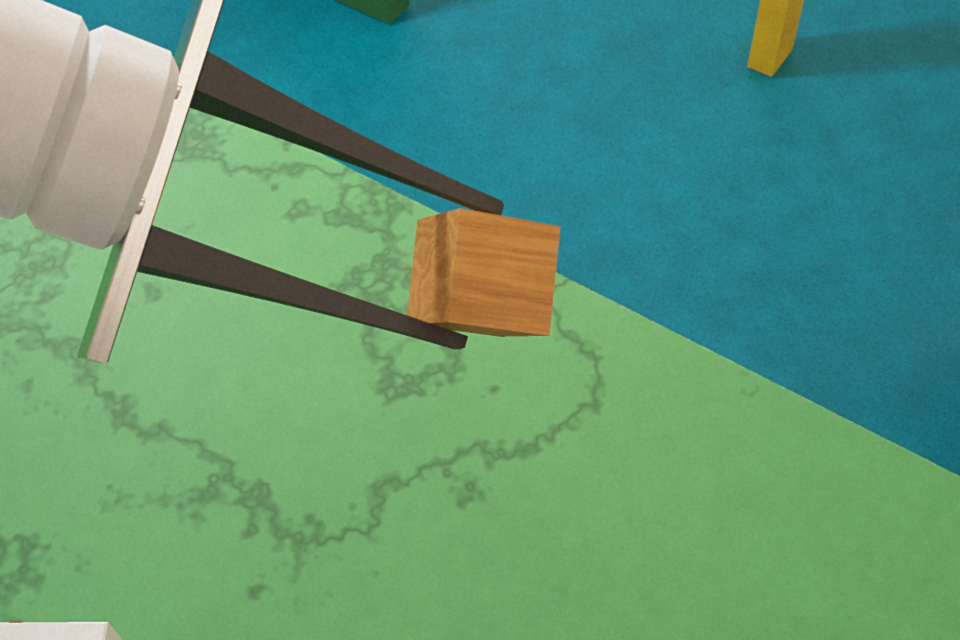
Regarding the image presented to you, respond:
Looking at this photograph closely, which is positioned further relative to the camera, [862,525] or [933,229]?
[933,229]

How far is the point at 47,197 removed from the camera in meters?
0.312

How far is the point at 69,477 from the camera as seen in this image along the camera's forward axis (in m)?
0.540

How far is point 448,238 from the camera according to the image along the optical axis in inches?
14.53

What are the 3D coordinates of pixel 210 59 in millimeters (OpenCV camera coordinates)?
(-77, -74, 338)

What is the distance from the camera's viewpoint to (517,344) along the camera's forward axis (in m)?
0.574

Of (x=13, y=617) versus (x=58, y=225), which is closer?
(x=58, y=225)

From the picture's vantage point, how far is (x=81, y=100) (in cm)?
30.6

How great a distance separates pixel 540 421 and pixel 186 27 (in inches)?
10.43

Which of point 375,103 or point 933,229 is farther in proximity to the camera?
point 375,103

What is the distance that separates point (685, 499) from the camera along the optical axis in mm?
523

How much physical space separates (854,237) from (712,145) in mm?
238

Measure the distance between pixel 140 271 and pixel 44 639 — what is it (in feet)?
0.536

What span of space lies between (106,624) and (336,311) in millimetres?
162

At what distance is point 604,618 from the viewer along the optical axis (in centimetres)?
49.3

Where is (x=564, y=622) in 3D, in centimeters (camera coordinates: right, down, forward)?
(3.5, 12.6, 49.3)

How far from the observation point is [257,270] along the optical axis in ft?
1.140

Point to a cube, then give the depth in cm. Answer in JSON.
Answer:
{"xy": [484, 273], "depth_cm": 36.6}
